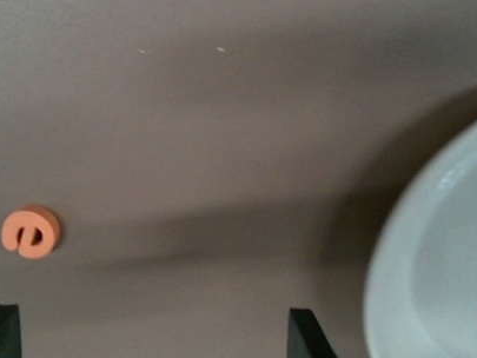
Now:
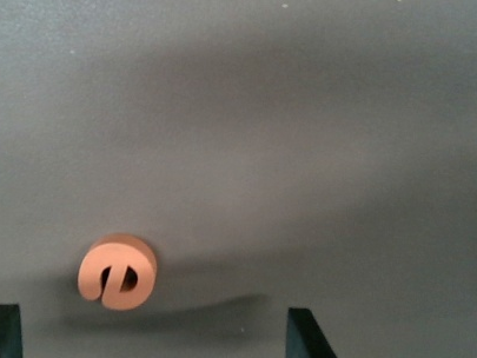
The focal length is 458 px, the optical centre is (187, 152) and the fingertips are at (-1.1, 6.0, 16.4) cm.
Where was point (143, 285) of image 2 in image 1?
[47, 242]
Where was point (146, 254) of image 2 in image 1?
[49, 220]
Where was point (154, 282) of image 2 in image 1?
[55, 239]
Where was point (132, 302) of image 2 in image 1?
[39, 253]
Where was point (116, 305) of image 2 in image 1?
[27, 254]
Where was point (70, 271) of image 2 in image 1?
out of view
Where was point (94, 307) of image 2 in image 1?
[13, 255]
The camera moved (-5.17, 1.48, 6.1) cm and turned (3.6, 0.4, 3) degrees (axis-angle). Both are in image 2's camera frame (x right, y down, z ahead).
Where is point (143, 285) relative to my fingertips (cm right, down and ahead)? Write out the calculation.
Same point in image 1: (47, 242)
Lens distortion: small
Corrected for the turn = (47, 242) rotated by (-3.6, -0.4, -3) degrees = (47, 280)
Disparity in x = 47 - 143 = -96 px
Pixels from centre = 47 - 187 = -140 px
Depth = (focal length * move right - pixels from centre * move ahead) / disparity = (458 * (-5.17) - (-140) * 6.1) / (-96) = (-2367.86 - (-854)) / (-96) = -1513.86 / (-96) = 15.8 cm
Right of the camera = (x - centre x) * depth / focal length = (143 - 187) * 15.8 / 458 = -1.5 cm
Down from the camera = (y - centre y) * depth / focal length = (285 - 152) * 15.8 / 458 = 4.6 cm
Offset = (right, down, depth) - fingertips = (-1.5, 4.6, 15.8) - (-1.1, 6.0, 16.4) = (-0.4, -1.4, -0.6) cm
Between the fingers? maybe
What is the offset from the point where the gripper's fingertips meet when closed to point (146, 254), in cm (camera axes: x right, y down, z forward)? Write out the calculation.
Same point in image 1: (49, 220)
Lens distortion: small
Corrected for the turn = (49, 220) rotated by (-3.6, -0.4, -3) degrees = (48, 257)
Disparity in x = 48 - 146 = -98 px
Pixels from centre = 48 - 187 = -139 px
Depth = (focal length * move right - pixels from centre * move ahead) / disparity = (458 * (-5.17) - (-139) * 6.1) / (-98) = (-2367.86 - (-847.9)) / (-98) = -1519.96 / (-98) = 15.5 cm
Right of the camera = (x - centre x) * depth / focal length = (146 - 187) * 15.5 / 458 = -1.4 cm
Down from the camera = (y - centre y) * depth / focal length = (254 - 152) * 15.5 / 458 = 3.5 cm
Offset = (right, down, depth) - fingertips = (-1.4, 3.5, 15.5) - (-1.1, 6.0, 16.4) = (-0.3, -2.5, -0.9) cm
Between the fingers? no
